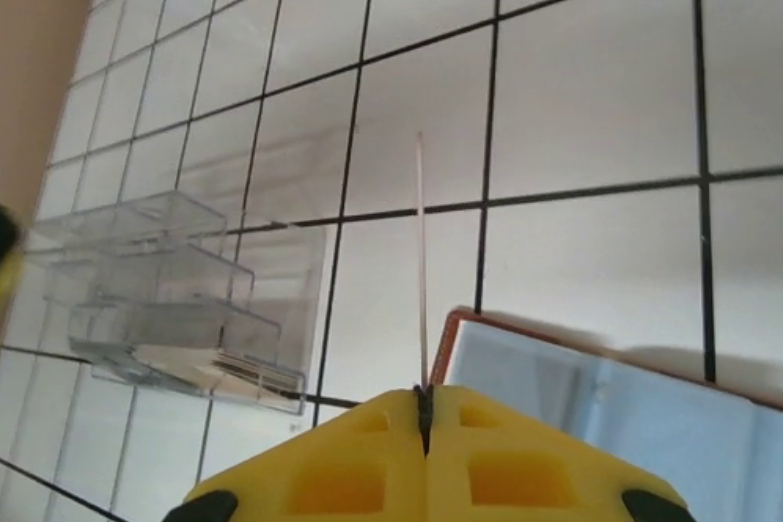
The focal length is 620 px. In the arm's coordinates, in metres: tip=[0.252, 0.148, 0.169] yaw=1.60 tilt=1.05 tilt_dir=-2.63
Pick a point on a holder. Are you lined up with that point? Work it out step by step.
Holder: at (648, 425)
Going straight down, the gripper lands at: (722, 441)
Error right in the picture: about -0.023 m
Error up in the picture: about 0.007 m
Picture right, in the arm's axes = (cos(yaw), sin(yaw)) = (cos(1.60), sin(1.60)) = (-0.029, 1.000)
Picture up, in the arm's axes = (-sin(yaw), cos(yaw)) = (-1.000, -0.029)
Move = error right * picture right + error up * picture up = -0.023 * (-0.029, 1.000) + 0.007 * (-1.000, -0.029) = (-0.006, -0.023) m
New position = tip + move = (0.252, 0.148) + (-0.006, -0.023) = (0.246, 0.125) m
Distance to move = sqrt((-0.006)^2 + (-0.023)^2) = 0.024 m
Lined up (within 0.02 m)? 0.024 >= 0.02, so no
